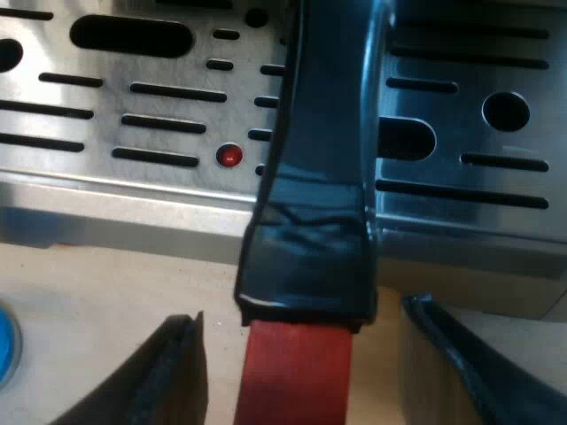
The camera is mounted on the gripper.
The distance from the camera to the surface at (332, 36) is 11.8 cm.
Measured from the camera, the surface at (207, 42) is 24.4 cm away.
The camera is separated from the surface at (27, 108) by 23.7 cm.
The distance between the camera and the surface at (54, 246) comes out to 27.6 cm.
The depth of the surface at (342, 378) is 9.6 cm.
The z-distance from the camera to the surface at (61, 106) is 23.6 cm.
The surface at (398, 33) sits 24.1 cm from the camera.
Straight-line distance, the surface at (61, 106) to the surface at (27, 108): 1.6 cm.
